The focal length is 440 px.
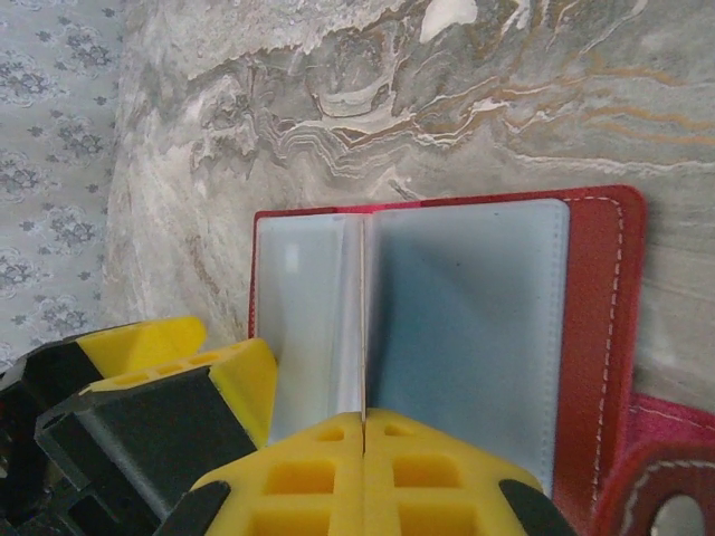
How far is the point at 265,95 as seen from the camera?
0.722 feet

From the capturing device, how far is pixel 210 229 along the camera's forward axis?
0.266 m

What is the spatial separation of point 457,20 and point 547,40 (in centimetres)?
3.3

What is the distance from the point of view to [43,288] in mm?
545

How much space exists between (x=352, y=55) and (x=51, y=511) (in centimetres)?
18.0

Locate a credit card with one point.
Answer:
(363, 319)

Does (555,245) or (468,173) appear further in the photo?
(468,173)

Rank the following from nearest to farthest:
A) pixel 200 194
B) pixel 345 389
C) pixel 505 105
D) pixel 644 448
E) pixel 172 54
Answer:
pixel 644 448
pixel 505 105
pixel 345 389
pixel 200 194
pixel 172 54

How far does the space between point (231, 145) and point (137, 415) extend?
0.168 metres

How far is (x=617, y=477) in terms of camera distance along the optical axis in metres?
0.083

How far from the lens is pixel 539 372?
0.097 m

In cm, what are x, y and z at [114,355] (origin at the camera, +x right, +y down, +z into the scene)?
(-12.8, 4.6, 22.7)

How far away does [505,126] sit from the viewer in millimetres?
113

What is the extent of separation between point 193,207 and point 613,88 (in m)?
0.261

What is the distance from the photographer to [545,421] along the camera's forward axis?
0.095 metres

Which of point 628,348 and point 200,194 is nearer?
point 628,348

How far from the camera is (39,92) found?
52.5 centimetres

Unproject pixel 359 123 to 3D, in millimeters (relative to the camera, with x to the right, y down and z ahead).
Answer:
(0, -53, 160)
